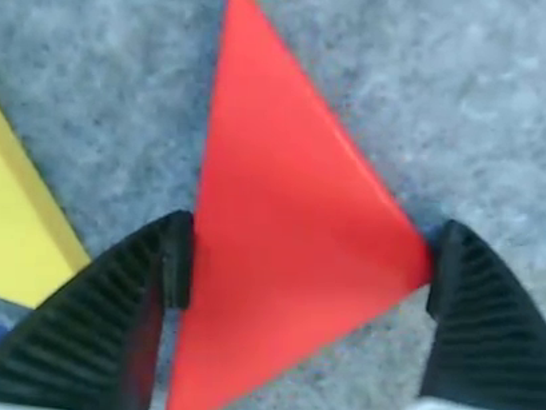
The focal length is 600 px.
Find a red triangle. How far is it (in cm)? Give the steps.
Position in the image: (306, 247)
Edges: (196, 208), (422, 240)
Size in pixels = sqrt((422 - 196)^2 + (240 - 208)^2) = 228 px
True size ≈ 4.2 cm
Distance = focal length * true size / size in pixels = 600 * 4.2 / 228 = 11.1 cm
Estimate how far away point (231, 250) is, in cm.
11.2
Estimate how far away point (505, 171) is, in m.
0.115
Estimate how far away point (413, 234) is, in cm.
11.0
